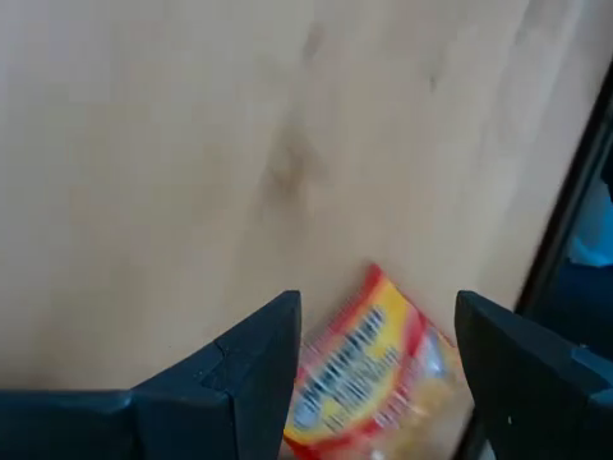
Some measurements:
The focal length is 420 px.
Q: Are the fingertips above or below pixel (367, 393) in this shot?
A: above
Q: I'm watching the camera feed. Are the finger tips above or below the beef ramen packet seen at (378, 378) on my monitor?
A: above
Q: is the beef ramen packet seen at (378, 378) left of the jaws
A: no
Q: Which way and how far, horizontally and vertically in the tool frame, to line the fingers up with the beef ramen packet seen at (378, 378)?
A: 0.017m right / 0.133m down
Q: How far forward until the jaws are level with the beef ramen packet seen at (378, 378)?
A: about 0.134m
